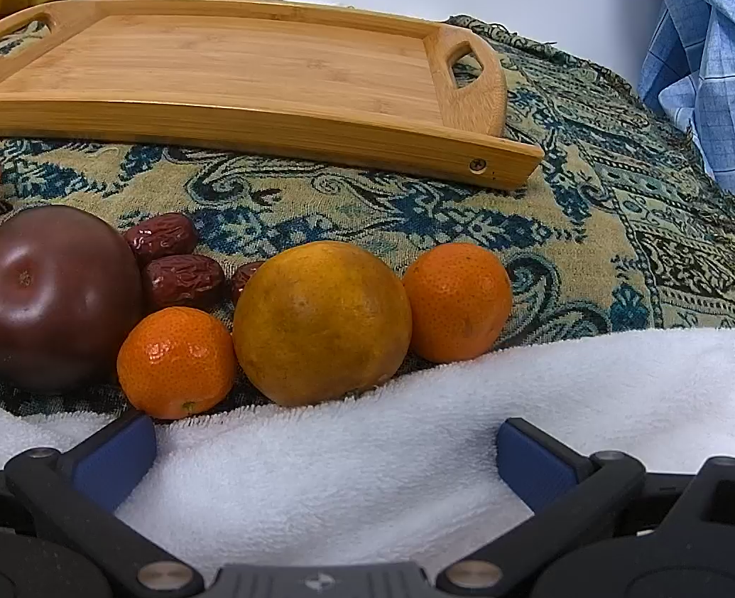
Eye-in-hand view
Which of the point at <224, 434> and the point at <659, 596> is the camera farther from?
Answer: the point at <224, 434>
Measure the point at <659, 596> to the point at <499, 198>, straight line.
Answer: 234 mm
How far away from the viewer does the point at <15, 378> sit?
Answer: 138 mm
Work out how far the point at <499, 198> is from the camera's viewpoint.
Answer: 264 mm
